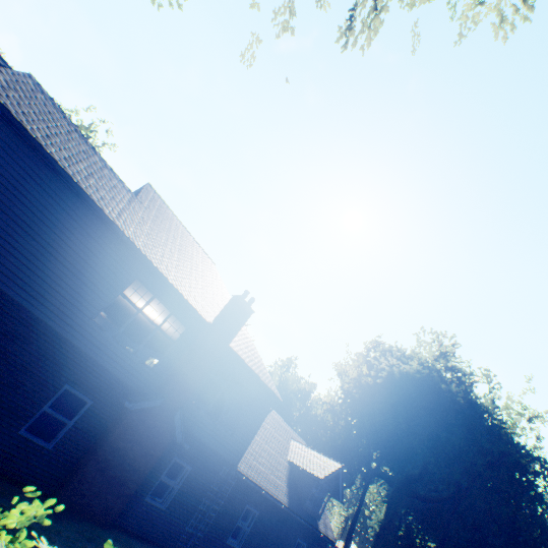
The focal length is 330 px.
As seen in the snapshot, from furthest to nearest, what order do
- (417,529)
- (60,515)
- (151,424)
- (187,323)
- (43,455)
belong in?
1. (417,529)
2. (187,323)
3. (151,424)
4. (43,455)
5. (60,515)

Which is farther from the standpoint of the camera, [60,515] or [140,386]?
[140,386]

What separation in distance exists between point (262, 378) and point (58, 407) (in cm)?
792

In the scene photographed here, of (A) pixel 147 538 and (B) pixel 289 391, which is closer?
(A) pixel 147 538

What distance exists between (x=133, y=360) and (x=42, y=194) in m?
5.85

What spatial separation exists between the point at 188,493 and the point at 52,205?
11512 mm

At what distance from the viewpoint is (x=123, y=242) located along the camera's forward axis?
11.1 m

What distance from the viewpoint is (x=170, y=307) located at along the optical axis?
12311 millimetres

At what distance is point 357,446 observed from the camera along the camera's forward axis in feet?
144

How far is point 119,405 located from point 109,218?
6.23 meters

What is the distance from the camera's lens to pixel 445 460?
3602cm

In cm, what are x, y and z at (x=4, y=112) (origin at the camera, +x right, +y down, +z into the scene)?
(-698, -419, 885)

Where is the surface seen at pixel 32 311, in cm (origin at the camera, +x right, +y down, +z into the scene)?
(-686, 109, 955)

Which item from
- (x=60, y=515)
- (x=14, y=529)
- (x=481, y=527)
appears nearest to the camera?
(x=14, y=529)

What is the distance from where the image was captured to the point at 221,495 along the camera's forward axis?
13884 mm

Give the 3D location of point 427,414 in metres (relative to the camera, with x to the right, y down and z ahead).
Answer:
(17.81, 16.29, 36.62)

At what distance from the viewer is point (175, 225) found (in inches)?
663

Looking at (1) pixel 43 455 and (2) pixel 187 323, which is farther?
(2) pixel 187 323

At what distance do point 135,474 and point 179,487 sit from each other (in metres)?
2.49

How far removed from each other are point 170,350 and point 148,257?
3538 mm

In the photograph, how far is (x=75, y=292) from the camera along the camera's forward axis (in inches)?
405

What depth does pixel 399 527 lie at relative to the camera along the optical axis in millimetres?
47975

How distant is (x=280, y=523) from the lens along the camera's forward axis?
53.4 feet
